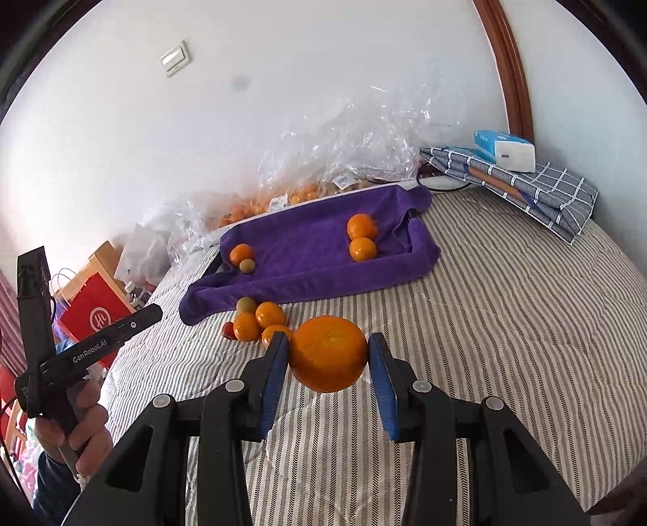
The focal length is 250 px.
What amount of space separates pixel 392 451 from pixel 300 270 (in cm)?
25.9

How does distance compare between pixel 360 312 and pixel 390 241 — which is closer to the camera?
pixel 360 312

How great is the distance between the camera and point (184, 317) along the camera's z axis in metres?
0.331

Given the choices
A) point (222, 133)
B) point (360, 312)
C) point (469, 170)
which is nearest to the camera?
point (360, 312)

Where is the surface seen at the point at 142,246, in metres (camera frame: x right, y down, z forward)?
(-0.548, -0.085, 0.579)

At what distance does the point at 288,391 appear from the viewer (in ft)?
0.700

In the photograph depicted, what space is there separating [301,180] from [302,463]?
533mm

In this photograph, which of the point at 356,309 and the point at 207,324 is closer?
the point at 356,309

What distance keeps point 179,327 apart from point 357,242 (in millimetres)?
307

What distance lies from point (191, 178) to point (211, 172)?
76 mm

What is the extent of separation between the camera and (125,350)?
1.143ft

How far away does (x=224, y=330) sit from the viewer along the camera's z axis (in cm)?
28.3

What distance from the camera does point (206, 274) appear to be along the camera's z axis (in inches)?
15.05

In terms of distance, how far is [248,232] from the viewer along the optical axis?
472 mm

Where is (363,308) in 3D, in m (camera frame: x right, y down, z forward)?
(0.038, 0.036, 0.266)

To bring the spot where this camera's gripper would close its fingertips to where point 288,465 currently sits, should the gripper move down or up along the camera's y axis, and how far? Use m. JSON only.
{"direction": "down", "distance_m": 0.116}

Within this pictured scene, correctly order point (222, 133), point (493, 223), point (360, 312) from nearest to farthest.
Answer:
point (360, 312) → point (493, 223) → point (222, 133)

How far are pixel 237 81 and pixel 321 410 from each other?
66.7 centimetres

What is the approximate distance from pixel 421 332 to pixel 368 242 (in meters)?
0.129

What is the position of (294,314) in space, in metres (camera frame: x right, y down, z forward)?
(-0.041, 0.047, 0.293)

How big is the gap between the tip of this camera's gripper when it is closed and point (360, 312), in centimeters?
13.8

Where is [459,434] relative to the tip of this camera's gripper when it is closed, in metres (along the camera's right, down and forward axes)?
(0.042, 0.016, -0.068)

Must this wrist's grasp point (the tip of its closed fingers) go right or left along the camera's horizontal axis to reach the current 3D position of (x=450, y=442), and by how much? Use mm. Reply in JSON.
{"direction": "right", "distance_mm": 31}

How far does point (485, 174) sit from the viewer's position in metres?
0.307

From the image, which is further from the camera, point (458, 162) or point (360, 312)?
point (458, 162)

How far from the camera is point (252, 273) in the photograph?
1.250ft

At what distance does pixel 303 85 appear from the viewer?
44.7cm
